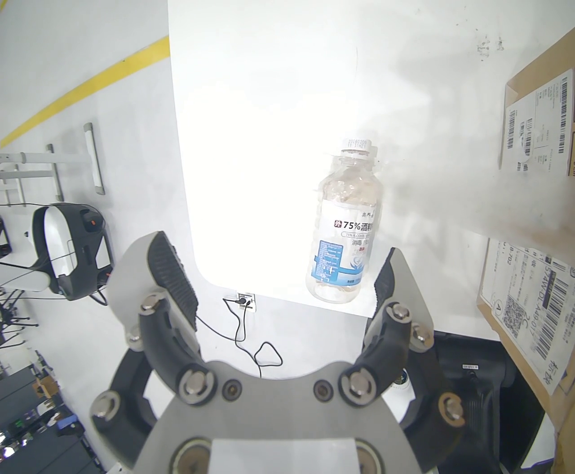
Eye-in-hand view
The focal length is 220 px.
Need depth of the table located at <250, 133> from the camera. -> The depth is 296 mm.
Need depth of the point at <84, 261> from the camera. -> The depth is 1405 mm.
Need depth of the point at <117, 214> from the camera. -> The depth is 1462 mm.
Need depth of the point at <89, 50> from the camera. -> The depth is 1221 mm.
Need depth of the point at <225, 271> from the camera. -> The depth is 380 mm.
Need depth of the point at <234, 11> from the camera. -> The depth is 261 mm.
